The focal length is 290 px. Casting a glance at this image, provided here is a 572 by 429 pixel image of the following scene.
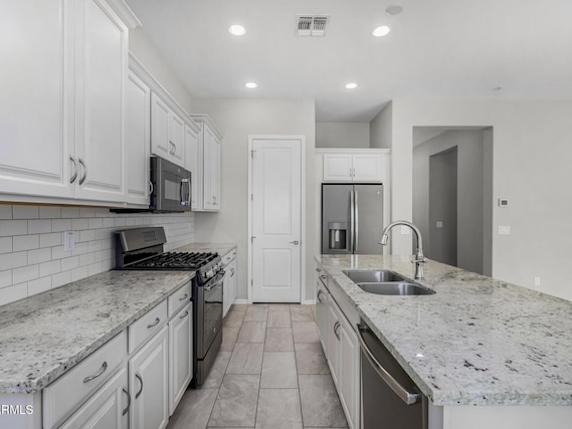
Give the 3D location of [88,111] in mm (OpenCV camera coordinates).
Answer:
(-916, -481, 1358)

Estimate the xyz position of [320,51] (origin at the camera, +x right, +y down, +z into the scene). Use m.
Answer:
(0.35, -1.69, 3.05)

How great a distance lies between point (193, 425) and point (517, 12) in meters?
3.92

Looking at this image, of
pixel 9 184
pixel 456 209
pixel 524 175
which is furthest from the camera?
pixel 456 209

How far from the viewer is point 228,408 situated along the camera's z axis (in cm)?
197

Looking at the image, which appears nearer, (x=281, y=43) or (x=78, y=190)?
(x=78, y=190)

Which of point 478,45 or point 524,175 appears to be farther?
point 524,175

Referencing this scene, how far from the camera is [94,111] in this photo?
1407 mm

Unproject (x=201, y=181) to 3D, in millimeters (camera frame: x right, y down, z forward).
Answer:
(-981, -385, 3404)

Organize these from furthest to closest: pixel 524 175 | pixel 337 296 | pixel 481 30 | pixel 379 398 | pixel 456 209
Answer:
1. pixel 456 209
2. pixel 524 175
3. pixel 481 30
4. pixel 337 296
5. pixel 379 398

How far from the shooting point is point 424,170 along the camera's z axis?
21.5 feet

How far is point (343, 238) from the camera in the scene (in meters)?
4.34

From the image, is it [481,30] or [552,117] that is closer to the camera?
[481,30]

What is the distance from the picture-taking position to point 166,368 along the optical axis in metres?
1.64

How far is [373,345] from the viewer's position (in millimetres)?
1158

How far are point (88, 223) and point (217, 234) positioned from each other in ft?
7.85

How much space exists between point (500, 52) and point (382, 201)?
83.8 inches

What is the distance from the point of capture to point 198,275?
2.10m

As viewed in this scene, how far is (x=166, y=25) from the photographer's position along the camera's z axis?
2623 millimetres

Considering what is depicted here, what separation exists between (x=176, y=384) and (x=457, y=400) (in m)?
1.67

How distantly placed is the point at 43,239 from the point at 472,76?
4.55 meters

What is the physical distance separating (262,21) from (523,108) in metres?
4.10

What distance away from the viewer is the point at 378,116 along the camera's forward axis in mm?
5018
